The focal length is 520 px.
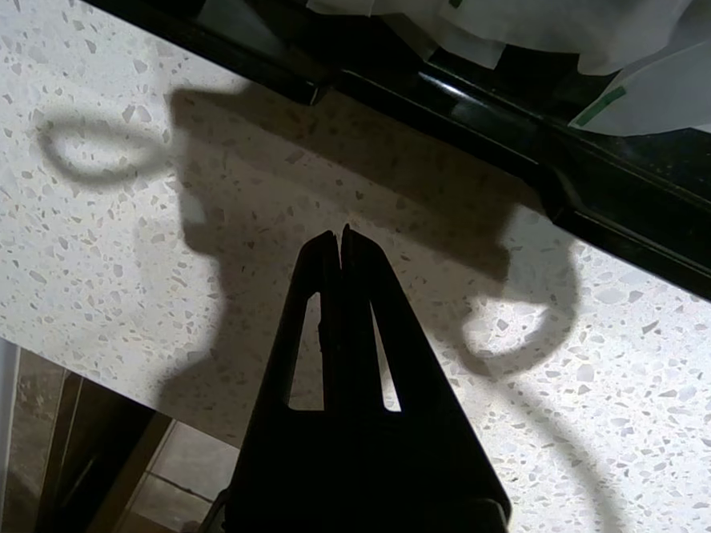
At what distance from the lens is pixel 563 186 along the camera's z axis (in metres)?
0.093

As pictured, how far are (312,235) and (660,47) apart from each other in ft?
0.322

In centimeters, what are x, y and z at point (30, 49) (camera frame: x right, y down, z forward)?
(-9.4, -6.3, 14.1)

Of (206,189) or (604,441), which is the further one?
(604,441)

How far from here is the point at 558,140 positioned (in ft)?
0.373

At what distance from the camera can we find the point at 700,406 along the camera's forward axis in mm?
180

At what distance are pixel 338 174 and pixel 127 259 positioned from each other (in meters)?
0.083

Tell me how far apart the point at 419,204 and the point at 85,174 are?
106 millimetres

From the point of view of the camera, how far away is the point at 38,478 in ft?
2.387

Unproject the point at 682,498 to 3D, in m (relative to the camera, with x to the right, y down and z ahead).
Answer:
(0.119, 0.085, 0.202)

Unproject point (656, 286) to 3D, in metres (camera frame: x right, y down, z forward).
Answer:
(0.086, 0.006, 0.160)

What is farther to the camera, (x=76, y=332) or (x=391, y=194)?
(x=76, y=332)

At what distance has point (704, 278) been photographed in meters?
0.090

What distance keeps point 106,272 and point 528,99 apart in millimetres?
147

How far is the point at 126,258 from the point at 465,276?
0.115 meters

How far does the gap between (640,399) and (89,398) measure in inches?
31.41

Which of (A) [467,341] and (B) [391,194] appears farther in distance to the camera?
(A) [467,341]

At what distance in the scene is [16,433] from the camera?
0.660 meters

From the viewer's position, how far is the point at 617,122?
105mm

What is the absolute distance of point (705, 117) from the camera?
0.315 feet

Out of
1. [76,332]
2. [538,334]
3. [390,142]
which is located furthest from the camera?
[76,332]

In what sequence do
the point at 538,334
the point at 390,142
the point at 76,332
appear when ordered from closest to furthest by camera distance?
the point at 390,142, the point at 538,334, the point at 76,332

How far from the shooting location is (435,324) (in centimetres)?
17.5
